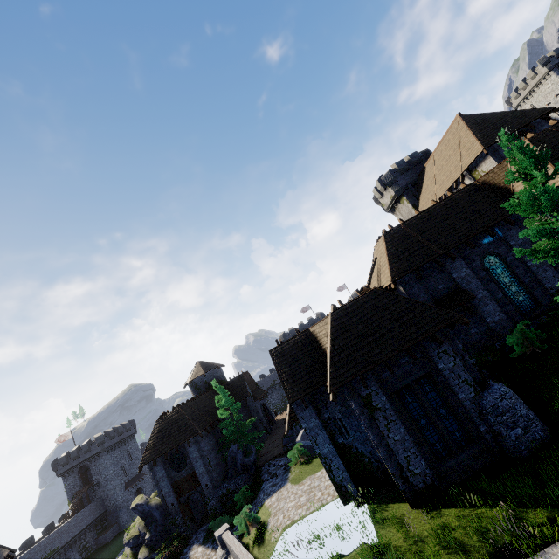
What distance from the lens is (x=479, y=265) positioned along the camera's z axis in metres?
16.7

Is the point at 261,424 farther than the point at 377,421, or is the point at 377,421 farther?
the point at 261,424

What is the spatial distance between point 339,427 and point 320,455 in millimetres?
1816

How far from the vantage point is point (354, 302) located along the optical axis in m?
15.7

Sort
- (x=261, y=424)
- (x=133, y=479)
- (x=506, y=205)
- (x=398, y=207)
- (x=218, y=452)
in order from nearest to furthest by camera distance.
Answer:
(x=506, y=205) < (x=218, y=452) < (x=261, y=424) < (x=398, y=207) < (x=133, y=479)

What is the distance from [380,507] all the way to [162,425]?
24468 mm

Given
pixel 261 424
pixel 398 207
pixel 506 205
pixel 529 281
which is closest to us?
pixel 506 205

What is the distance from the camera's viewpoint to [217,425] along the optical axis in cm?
3014

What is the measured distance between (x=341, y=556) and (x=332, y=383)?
7.14m

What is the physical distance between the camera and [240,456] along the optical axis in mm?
26969

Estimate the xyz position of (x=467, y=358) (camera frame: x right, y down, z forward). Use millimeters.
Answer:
(8797, 3694, 13062)

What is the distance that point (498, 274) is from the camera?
1647cm

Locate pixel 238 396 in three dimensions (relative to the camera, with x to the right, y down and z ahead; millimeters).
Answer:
(-5933, 16674, 39969)

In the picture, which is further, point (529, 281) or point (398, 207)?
point (398, 207)

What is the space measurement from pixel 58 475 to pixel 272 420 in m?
46.9

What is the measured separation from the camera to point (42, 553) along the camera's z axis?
41.1m

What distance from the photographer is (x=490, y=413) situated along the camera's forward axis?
12.2 metres

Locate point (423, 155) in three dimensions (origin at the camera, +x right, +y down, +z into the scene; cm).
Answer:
(2053, -1778, 3994)

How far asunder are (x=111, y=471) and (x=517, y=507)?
6759cm

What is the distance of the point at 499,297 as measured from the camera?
1620 cm

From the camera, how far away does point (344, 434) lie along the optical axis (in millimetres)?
15719

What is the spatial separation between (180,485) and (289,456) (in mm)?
12270

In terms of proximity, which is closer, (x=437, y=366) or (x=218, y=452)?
(x=437, y=366)
